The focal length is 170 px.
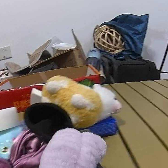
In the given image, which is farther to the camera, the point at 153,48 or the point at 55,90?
the point at 153,48

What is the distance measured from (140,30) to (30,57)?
0.658 metres

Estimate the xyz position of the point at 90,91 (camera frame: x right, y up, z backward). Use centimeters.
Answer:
(0.9, -1.0, -24.5)

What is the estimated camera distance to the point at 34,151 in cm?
17.5

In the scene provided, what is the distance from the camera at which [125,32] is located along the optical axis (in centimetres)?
97.9

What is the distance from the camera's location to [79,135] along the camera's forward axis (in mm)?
128

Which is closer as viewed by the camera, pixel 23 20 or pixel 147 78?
pixel 147 78

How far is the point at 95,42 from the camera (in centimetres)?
108.4

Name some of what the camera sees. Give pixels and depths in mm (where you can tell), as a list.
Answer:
- black sock (45, 120): 203 mm
- blue brush (104, 128): 270 mm
- yellow-and-white plush toy (80, 102): 227 mm
- shiny pink satin cloth (22, 155)
- fluffy lilac cloth (69, 166): 98 mm
- red cardboard box (4, 99): 431 mm

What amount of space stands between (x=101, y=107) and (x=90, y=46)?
986 mm

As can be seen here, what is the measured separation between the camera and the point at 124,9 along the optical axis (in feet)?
3.797

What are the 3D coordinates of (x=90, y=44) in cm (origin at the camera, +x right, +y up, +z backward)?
(4.6, 27.9, -118.9)

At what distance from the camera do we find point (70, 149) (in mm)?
110

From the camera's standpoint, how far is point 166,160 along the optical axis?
0.647ft

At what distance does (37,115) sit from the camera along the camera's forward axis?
204 mm

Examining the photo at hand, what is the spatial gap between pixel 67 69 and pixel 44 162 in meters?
0.569

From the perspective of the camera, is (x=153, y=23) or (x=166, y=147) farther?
(x=153, y=23)

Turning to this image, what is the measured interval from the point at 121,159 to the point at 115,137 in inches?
2.35
